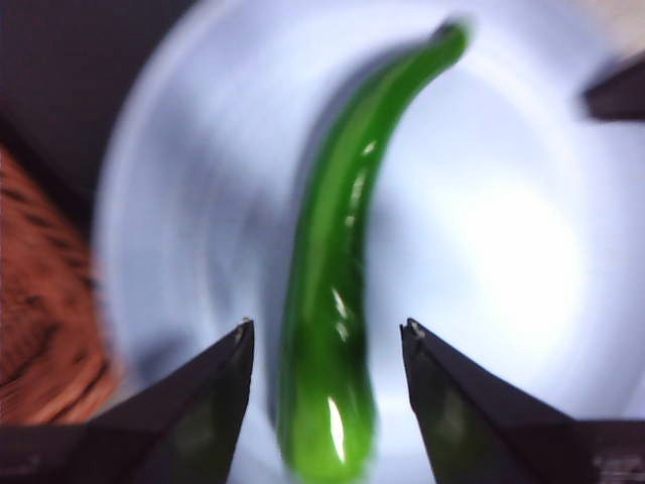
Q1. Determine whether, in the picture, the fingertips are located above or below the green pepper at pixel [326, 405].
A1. above

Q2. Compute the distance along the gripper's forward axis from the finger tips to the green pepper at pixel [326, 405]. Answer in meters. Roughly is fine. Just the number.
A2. 0.03

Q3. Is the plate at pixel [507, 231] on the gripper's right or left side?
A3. right

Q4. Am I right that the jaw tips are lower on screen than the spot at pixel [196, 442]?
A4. no

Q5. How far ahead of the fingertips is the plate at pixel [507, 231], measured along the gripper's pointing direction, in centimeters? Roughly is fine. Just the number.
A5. 8

